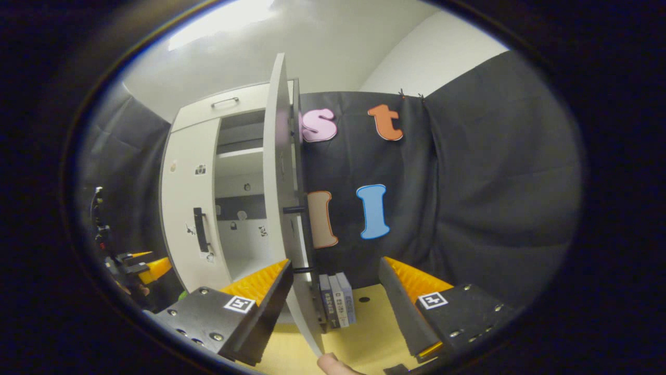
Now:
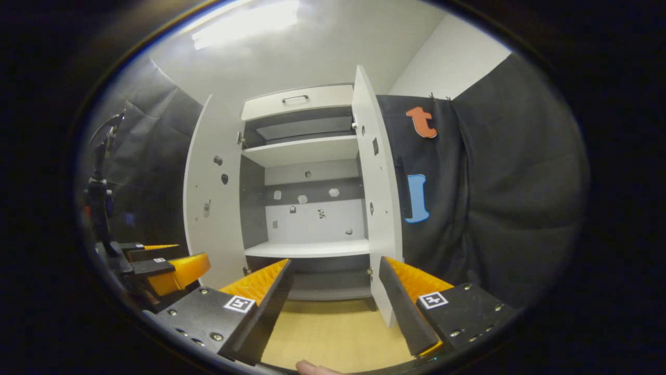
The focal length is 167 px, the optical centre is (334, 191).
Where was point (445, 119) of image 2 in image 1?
[414, 118]
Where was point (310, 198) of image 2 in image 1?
[249, 213]
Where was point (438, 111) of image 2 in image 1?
[407, 109]
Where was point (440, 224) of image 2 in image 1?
[404, 238]
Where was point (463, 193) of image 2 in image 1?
[430, 204]
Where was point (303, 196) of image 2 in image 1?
[242, 211]
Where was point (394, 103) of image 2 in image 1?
[354, 100]
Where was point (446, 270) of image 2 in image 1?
hidden
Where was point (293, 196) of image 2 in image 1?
[232, 211]
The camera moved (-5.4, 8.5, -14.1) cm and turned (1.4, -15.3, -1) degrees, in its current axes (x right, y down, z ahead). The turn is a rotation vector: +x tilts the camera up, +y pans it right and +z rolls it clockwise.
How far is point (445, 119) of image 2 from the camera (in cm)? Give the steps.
Match in image 1: (414, 118)
Lens distortion: too large to triangulate
Depth ≈ 76.1 cm
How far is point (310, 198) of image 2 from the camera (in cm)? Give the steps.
Match in image 1: (249, 213)
Lens distortion: too large to triangulate
Depth ≈ 89.5 cm
